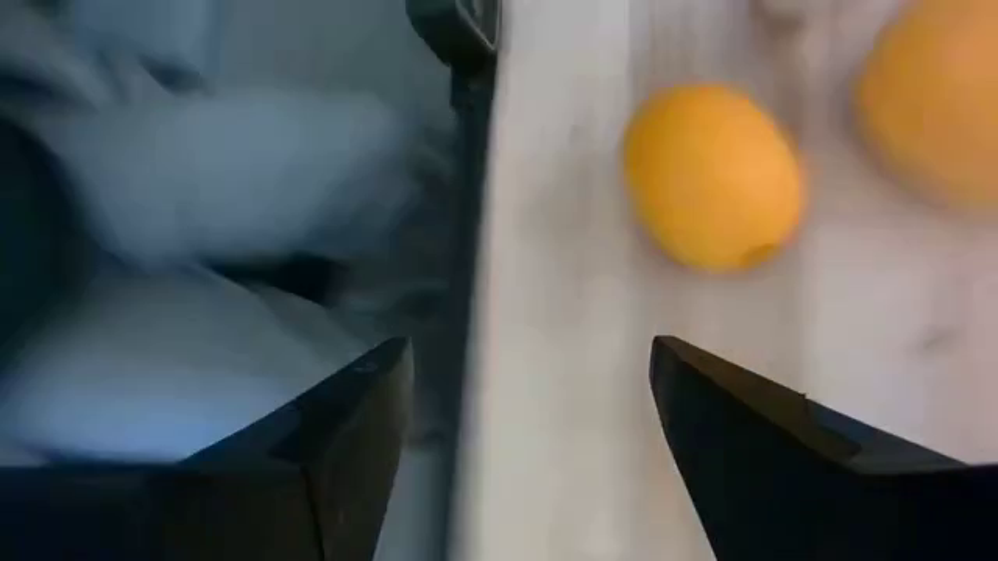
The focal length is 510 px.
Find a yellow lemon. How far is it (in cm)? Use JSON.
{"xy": [714, 178], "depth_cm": 17.3}
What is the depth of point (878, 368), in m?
0.190
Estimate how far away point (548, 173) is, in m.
0.246
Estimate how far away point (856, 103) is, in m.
0.201
